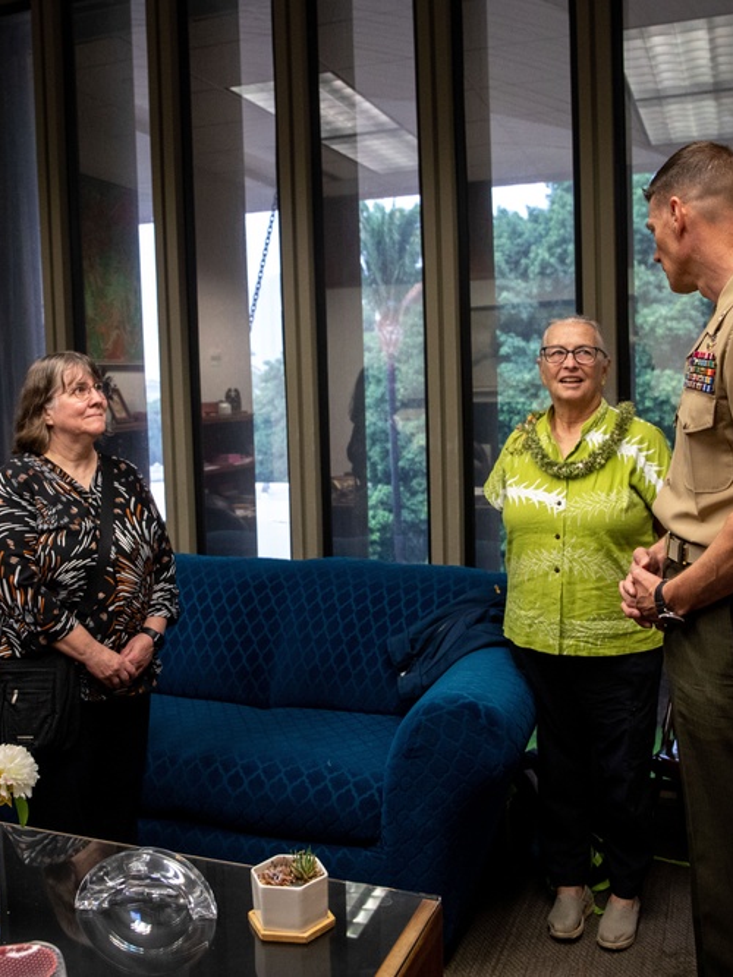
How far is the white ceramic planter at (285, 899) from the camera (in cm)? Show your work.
Edge pixels: (251, 893), (328, 893)
Actual span: about 11.4 cm
Apparent span = 328 - 251 = 77 px
Focal length: about 1030 px
Depth = focal length * actual span / apparent span = 1030 * 11.4 / 77 = 152.5 cm
